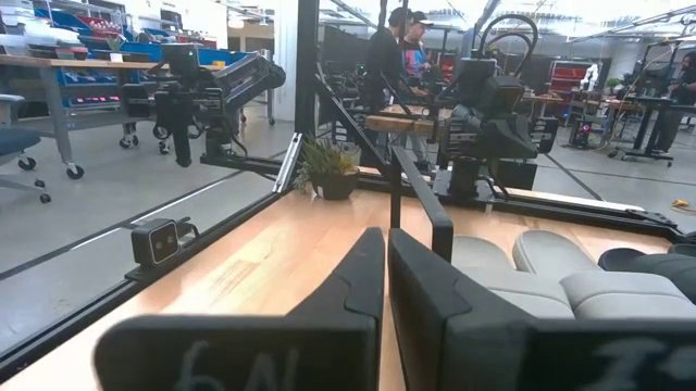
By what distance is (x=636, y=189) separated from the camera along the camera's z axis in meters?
3.543

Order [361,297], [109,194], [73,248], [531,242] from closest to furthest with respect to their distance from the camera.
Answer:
[361,297]
[531,242]
[73,248]
[109,194]

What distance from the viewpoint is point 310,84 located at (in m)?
0.756

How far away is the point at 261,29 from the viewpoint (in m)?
4.945

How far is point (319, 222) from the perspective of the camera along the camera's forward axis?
23.80 inches

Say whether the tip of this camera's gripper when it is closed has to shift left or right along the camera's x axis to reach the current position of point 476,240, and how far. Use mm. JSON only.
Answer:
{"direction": "right", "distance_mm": 137}

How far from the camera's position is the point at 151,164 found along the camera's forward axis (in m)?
3.701

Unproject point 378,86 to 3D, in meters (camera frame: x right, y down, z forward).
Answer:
(0.207, -0.685, 2.241)

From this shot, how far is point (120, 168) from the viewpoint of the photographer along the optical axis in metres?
3.474

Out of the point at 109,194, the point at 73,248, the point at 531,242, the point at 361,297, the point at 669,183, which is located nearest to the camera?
the point at 361,297

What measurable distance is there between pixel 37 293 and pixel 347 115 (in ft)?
5.938

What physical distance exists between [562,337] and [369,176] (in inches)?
30.55

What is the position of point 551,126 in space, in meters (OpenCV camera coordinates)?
(0.331, -0.110, 0.567)

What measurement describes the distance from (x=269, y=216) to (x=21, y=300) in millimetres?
1721

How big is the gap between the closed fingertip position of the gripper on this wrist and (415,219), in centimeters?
54.5

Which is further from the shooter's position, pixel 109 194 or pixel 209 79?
pixel 109 194

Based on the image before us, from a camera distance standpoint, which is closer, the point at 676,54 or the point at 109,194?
the point at 109,194

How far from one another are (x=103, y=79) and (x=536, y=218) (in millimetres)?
4261

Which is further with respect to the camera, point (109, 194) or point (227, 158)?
point (109, 194)

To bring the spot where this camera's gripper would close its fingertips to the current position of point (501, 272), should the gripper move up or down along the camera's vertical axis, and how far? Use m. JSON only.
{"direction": "down", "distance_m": 0.042}

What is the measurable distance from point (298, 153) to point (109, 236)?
204.3cm

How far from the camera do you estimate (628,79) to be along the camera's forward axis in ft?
15.469

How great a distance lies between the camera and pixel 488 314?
61 mm

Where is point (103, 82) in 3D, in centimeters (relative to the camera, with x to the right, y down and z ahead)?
(-248.5, -115.8, 361.5)

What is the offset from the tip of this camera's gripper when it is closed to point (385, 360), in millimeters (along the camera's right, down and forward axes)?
(25, 130, 209)

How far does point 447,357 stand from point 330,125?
769 mm

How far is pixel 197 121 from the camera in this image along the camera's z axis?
0.773m
